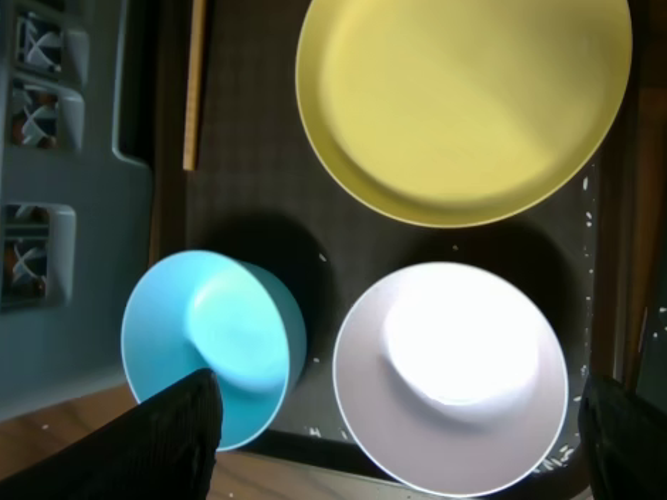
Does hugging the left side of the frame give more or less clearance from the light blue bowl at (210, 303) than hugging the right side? Less.
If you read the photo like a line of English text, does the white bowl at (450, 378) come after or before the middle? After.
